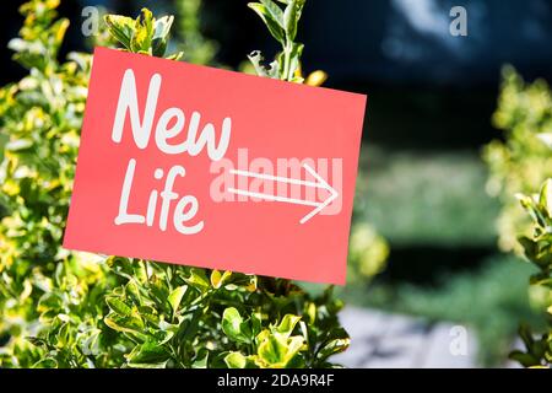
Can you tell how far the red paper card located at 216,168 is from the camera? (Unit: centimetres) Tell me briefly.
The red paper card located at 216,168 sits about 114.5 cm away.

How wide is the green leaf located at 142,32, so I know how far to open the claw? (Unit: centimetres) Tell me briefly.
Looks like 2.0 cm.

How long is the green leaf located at 142,32 from one end to the other? (Unit: centimetres) Tell me briefly.
4.6 cm, roughly.

The white arrow located at 290,181 or the red paper card located at 216,168 bigger? Tell me briefly.
The red paper card is bigger in reality.

How far from the red paper card located at 216,168 is the white arrow located at 290,181? (Unit: centimetres) Tell me briefly.
It comes to 7.8 cm.

